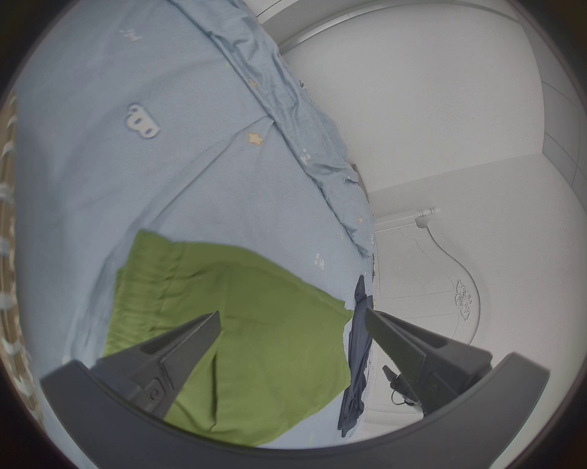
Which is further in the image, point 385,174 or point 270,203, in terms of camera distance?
point 385,174

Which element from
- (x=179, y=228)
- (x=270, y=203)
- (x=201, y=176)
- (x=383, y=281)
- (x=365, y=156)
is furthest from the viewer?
(x=365, y=156)

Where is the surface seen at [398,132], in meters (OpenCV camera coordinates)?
(0.902, -0.870, 1.048)

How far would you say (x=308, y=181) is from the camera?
424 millimetres

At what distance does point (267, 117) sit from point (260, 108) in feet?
0.09

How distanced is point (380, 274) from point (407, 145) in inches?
45.48

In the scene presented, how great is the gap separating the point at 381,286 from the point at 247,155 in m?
1.06

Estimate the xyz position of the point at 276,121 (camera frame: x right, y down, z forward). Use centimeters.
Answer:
(-3.8, -27.7, 33.6)

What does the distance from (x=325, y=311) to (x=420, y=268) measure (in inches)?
35.30

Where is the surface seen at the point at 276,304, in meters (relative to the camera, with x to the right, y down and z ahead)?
(-0.023, 0.101, 0.218)

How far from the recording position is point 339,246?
0.53 meters

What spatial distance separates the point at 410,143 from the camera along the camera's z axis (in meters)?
1.08

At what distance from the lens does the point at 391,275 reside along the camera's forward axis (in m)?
0.93

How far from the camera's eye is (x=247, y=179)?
0.776ft

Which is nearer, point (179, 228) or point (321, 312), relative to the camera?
point (179, 228)

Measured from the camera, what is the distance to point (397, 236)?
1.06 metres

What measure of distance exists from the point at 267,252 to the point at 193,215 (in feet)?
0.41

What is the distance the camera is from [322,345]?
0.975ft

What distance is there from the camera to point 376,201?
4.872ft

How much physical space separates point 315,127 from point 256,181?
0.30 meters

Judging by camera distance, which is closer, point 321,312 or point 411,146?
point 321,312

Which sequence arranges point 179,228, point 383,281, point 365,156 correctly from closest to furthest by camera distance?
1. point 179,228
2. point 383,281
3. point 365,156

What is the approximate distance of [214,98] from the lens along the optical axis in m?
0.20
